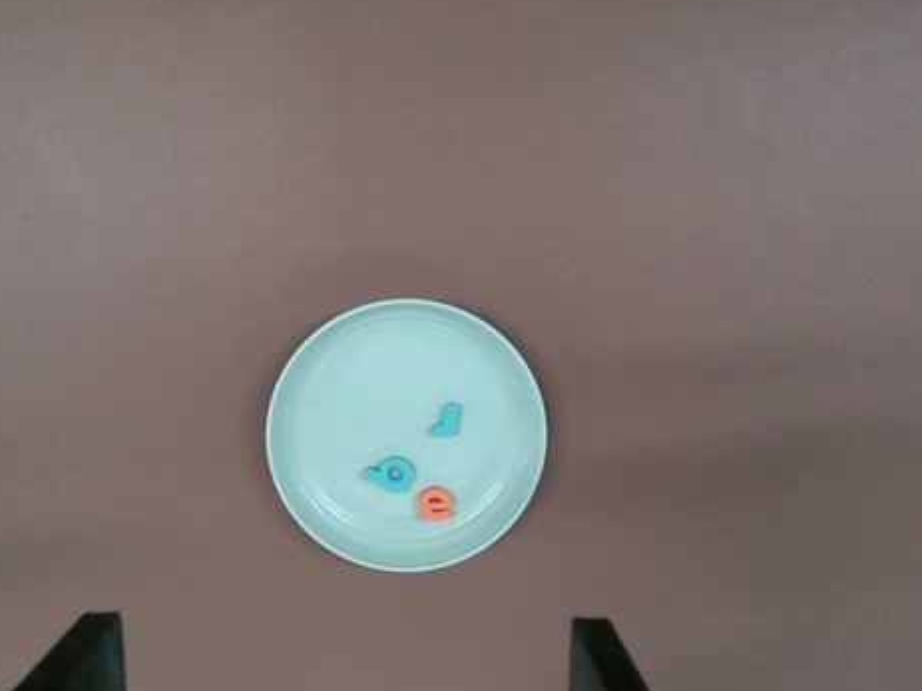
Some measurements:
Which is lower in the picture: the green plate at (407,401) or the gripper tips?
The gripper tips.

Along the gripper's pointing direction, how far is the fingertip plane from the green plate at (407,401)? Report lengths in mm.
About 397 millimeters.

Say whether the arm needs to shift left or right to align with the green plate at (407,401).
Right.

